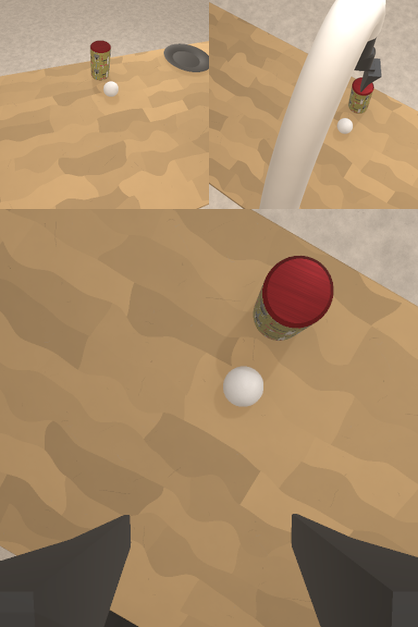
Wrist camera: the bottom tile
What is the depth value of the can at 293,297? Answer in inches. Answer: approx. 13.3 in
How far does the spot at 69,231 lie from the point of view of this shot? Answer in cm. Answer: approx. 45.9 cm
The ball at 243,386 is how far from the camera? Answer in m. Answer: approx. 0.421 m
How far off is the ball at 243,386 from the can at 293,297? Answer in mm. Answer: approx. 119 mm
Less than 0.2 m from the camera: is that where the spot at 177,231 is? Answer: no
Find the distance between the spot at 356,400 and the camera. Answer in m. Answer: approx. 0.466 m
